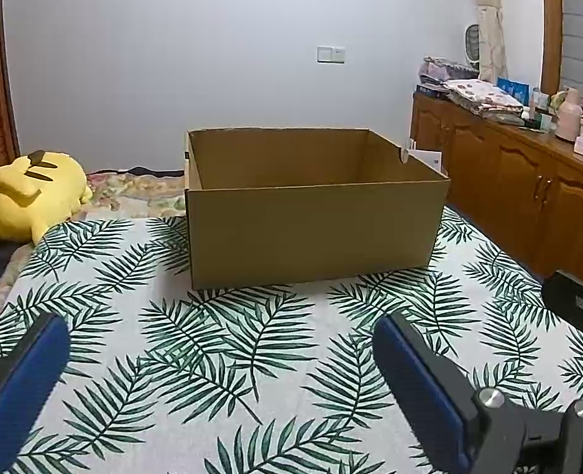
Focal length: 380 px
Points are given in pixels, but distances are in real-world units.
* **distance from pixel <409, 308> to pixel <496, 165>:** 1.577 m
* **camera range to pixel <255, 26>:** 1.861 m
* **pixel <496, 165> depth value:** 1.656 m
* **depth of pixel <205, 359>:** 0.329 m
